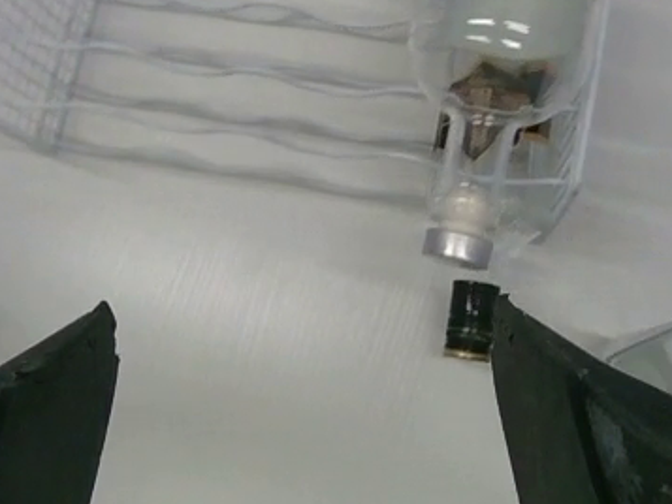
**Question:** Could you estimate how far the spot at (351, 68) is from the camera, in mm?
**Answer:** 535 millimetres

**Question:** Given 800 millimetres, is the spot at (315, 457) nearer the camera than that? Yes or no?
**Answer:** yes

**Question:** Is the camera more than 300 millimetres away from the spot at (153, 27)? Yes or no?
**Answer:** yes

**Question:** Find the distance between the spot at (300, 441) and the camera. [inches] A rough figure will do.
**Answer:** 20 inches

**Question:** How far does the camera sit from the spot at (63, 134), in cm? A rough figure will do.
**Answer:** 56 centimetres

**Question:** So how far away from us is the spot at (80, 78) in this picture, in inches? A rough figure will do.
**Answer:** 22 inches

